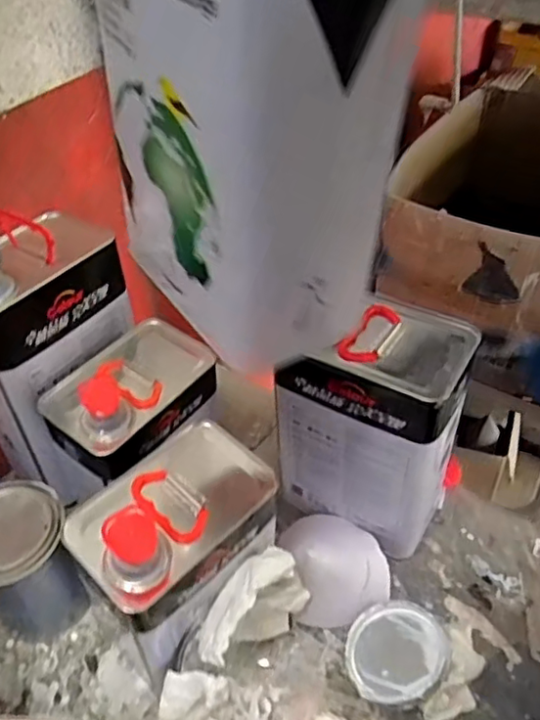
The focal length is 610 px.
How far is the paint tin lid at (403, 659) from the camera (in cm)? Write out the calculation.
Endpoints: (343, 652), (450, 652)
Real size ≈ 10.0 cm
Size in the image = 450 - 343 = 107 px
Depth = focal length · real size / size in the image = 610 · 10.0 / 107 = 57.0 cm
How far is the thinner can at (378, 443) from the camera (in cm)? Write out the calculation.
Endpoints: (444, 315), (388, 557)
Real size ≈ 25.5 cm
Size in the image = √((444 - 388)² + (557 - 315)²) = 248 px
Depth = focal length · real size / size in the image = 610 · 25.5 / 248 = 62.7 cm
